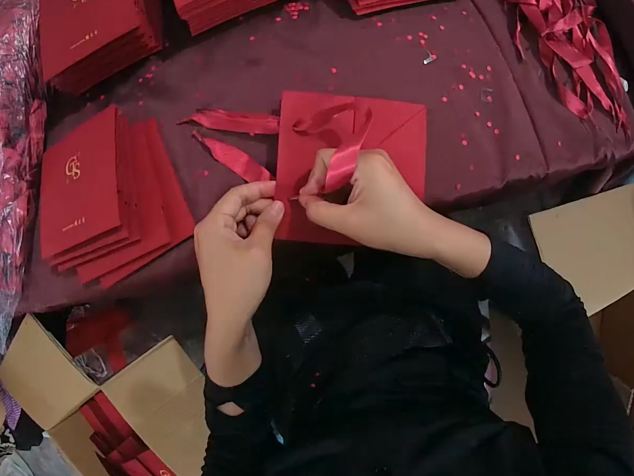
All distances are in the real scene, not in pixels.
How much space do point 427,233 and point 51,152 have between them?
1.432 ft

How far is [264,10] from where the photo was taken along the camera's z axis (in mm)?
296

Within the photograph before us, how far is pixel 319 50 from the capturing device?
0.960 feet

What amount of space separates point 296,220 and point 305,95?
0.114 m

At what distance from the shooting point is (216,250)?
23.8 cm

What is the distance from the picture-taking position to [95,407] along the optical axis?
0.575 m

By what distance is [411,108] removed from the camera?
0.927 ft

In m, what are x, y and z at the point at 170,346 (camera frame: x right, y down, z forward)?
(-0.252, 0.188, 0.497)

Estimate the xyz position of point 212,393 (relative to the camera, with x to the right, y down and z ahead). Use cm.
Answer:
(-11.0, 16.4, 30.3)

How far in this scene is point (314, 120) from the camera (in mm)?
276

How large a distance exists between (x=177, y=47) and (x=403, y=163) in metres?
0.284

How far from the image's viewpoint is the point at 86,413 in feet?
1.859

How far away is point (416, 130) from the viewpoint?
11.28 inches

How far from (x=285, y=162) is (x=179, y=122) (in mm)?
133

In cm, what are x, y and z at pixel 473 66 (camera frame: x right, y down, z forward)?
(16.9, -18.3, 28.5)

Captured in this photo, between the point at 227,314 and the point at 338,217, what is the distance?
0.115 metres

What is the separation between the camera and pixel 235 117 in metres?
0.299
